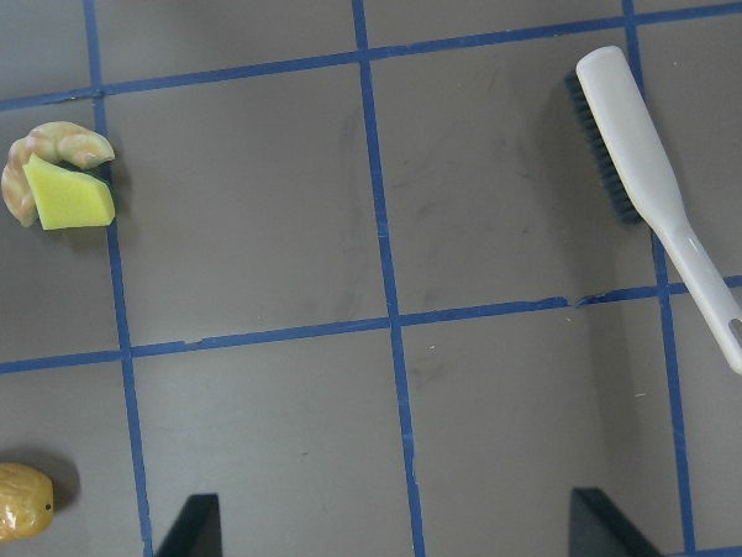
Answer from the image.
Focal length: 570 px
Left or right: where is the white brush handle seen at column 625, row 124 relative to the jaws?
Right
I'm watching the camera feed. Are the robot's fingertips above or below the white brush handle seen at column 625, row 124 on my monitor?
Below
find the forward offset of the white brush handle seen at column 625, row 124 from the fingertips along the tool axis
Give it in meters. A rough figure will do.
~0.31 m
